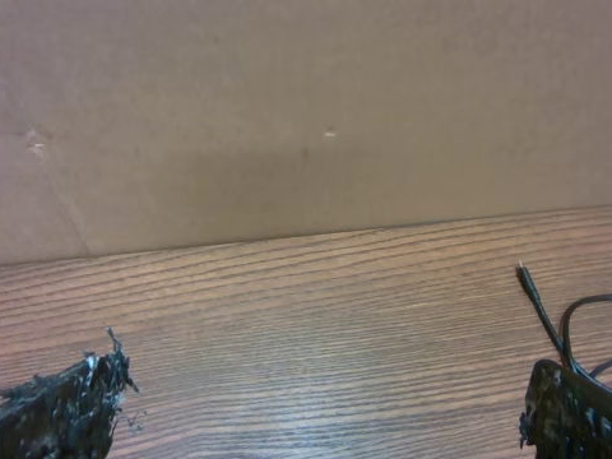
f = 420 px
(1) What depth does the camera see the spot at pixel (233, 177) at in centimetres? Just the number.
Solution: 32
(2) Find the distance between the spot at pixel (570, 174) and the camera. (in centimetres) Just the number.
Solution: 38
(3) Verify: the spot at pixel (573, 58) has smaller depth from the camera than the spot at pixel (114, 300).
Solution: yes
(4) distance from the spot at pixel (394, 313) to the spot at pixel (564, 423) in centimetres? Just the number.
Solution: 26
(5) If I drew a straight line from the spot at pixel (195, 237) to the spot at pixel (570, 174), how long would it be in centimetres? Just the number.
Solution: 35
